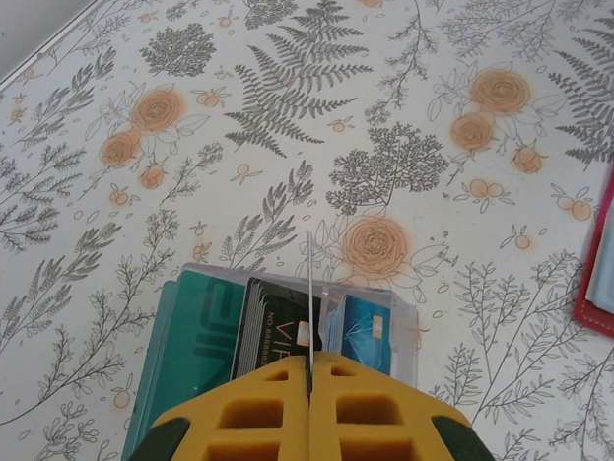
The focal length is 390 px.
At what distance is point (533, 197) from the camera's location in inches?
9.63

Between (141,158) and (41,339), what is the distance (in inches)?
5.35

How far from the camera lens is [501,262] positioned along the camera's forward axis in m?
0.23

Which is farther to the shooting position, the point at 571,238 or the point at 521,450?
the point at 571,238

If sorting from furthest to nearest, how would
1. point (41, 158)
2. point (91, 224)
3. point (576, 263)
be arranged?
point (41, 158) → point (91, 224) → point (576, 263)

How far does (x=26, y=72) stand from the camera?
32.1 centimetres

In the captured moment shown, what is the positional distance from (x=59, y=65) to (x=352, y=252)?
292mm

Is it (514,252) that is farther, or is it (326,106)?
(326,106)

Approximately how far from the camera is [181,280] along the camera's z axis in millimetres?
171

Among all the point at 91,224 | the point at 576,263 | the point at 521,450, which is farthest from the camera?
the point at 91,224

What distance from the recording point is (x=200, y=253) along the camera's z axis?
0.25 m

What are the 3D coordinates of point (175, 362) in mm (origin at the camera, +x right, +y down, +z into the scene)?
(-54, 55, 159)

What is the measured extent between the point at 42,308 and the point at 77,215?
0.07 meters

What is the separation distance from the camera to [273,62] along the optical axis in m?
0.30

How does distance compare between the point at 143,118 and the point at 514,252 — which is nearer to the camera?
the point at 514,252

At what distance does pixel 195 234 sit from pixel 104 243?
63mm

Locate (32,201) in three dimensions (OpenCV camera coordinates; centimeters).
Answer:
(-19.9, -2.1, 27.5)

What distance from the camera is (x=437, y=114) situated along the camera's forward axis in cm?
27.2

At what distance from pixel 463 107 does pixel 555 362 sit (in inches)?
6.75

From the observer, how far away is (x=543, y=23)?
0.962 feet

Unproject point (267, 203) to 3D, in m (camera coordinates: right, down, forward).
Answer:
(-0.026, -0.018, 0.259)

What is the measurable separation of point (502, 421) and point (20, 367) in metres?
0.28

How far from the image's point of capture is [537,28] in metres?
0.29
